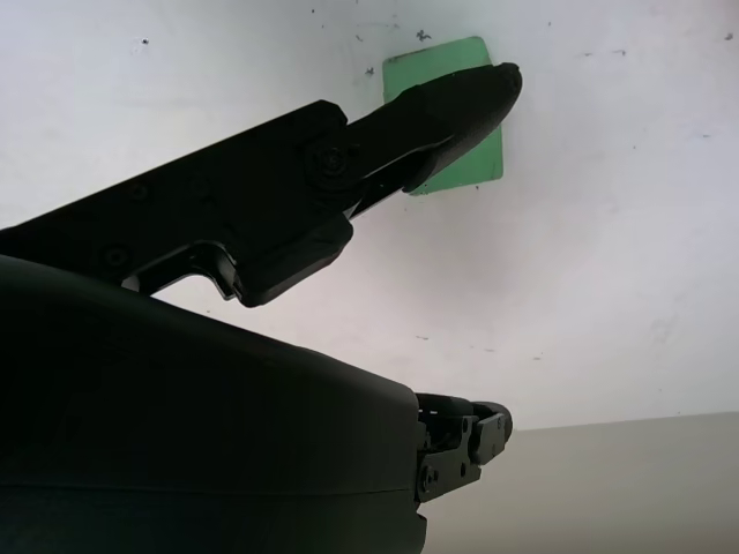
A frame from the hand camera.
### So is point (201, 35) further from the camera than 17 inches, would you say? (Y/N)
N

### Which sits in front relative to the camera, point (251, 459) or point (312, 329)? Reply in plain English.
Point (251, 459) and point (312, 329) differ in depth, and the closer of them is point (251, 459).

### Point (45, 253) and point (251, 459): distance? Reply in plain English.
distance from point (45, 253) to point (251, 459) is roughly 1.7 inches

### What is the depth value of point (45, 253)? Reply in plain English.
Point (45, 253) sits 2.6 inches from the camera.

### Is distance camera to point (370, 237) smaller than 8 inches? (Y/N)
N

